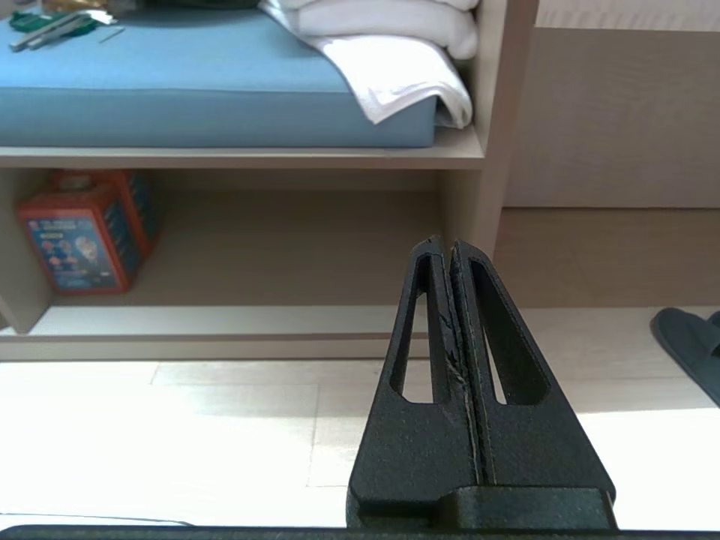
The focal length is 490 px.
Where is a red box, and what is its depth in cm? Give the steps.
Pixel: (76, 226)
Edge pixels: (62, 191), (106, 293)
Apparent span = √((106 - 62)² + (293 - 191)²) = 111 px
True span ≈ 20.1 cm
Depth = focal length × true span / apparent span = 490 × 20.1 / 111 = 88.7 cm
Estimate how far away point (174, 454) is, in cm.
76.9
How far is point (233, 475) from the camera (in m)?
0.75
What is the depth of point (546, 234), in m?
1.24
